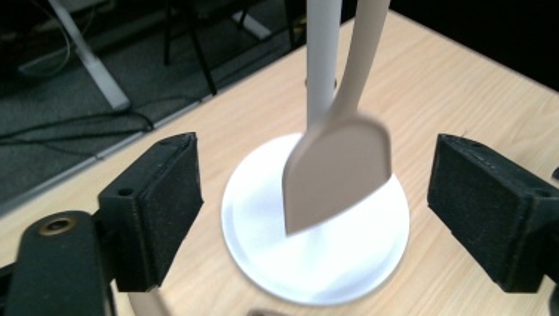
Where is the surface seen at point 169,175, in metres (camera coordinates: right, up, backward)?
(-0.028, -0.005, -0.083)

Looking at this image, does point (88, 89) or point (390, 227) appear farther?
point (88, 89)

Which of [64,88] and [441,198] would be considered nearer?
[441,198]

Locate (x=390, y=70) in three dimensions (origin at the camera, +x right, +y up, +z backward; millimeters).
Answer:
(181, 143, -514)

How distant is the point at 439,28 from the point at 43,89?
1.80 meters

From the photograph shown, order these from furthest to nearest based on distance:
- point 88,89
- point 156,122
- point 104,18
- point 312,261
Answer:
1. point 104,18
2. point 88,89
3. point 156,122
4. point 312,261

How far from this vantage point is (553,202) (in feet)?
0.22

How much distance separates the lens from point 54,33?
68.70 inches

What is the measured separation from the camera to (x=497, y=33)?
3.899 feet

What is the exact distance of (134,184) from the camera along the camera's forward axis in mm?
74

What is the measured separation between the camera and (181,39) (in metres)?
1.69

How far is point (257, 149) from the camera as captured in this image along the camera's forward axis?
414 millimetres

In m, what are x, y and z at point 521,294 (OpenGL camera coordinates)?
(0.241, -0.136, -0.310)

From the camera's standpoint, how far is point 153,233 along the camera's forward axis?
2.94 inches

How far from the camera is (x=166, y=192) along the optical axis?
0.08 metres

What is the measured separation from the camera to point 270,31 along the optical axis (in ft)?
5.44

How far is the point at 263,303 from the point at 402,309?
0.14 meters

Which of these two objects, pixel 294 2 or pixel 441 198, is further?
pixel 294 2

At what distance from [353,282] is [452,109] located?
303mm

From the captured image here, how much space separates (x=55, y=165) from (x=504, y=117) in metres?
1.41

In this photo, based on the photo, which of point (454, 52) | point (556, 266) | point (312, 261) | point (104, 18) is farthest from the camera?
point (104, 18)

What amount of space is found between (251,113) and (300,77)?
0.11 m

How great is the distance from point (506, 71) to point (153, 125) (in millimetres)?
1211
